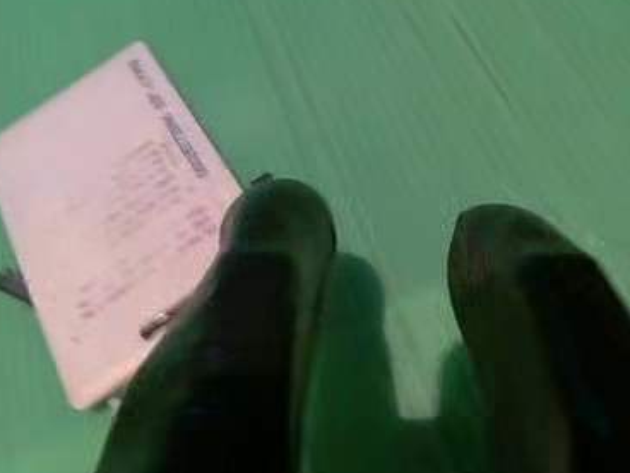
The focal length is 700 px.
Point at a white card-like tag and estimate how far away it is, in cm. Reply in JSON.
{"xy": [115, 191], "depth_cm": 16.3}
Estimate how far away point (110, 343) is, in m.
0.144
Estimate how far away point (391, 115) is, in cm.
16.7
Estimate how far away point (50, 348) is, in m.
0.149
